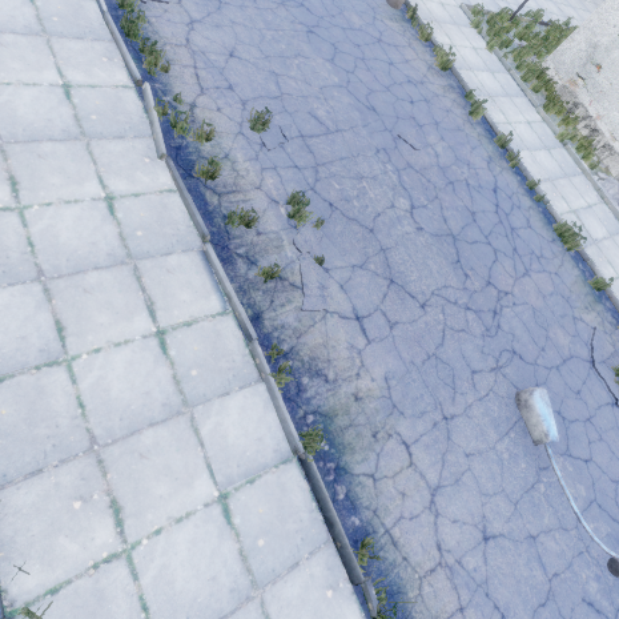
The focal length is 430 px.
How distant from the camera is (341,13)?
1027 centimetres

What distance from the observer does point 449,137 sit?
10.0m

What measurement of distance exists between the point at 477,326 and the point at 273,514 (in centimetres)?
484

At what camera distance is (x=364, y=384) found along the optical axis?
242 inches

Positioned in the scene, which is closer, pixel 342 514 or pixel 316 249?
pixel 342 514

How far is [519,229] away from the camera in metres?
9.69

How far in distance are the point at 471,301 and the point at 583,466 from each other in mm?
3273

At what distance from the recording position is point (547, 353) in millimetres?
8280

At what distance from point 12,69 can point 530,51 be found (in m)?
15.4

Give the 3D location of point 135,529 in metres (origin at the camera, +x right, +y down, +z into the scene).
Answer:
(-1.72, 2.15, 4.28)

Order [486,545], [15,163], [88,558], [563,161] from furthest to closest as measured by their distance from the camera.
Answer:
[563,161], [486,545], [15,163], [88,558]

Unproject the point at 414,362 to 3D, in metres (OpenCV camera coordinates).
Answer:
(1.63, 0.81, 6.73)

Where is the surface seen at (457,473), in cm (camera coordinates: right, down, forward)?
(210, 231, 625)

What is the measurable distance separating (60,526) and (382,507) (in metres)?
3.60

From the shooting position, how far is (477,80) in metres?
12.1

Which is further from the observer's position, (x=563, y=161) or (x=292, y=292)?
(x=563, y=161)

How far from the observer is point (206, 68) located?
7.37 metres

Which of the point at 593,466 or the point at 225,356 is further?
the point at 593,466

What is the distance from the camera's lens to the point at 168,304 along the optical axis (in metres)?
5.28

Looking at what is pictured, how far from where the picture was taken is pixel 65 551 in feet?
13.1

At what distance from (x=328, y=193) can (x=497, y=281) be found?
386 centimetres

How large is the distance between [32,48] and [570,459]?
10.6m

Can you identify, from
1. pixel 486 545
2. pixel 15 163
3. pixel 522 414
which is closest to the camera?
pixel 15 163
